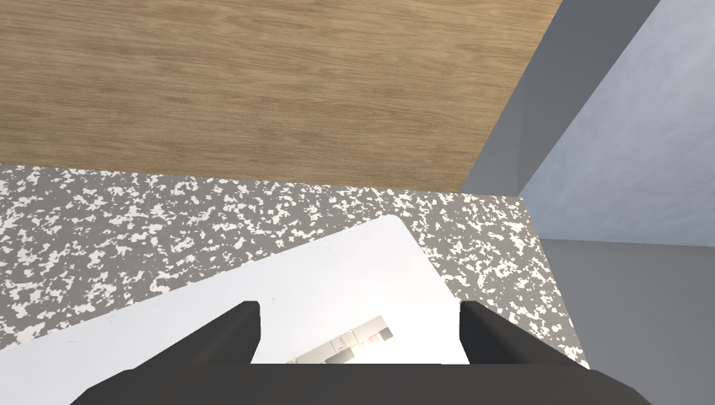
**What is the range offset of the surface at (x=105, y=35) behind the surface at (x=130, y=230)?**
approximately 96 mm

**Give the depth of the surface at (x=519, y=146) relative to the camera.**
approximately 1948 mm

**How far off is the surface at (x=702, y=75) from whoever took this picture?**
approximately 1006 mm

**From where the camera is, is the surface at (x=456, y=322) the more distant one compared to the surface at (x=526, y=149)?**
no

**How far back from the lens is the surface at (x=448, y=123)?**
approximately 734 mm

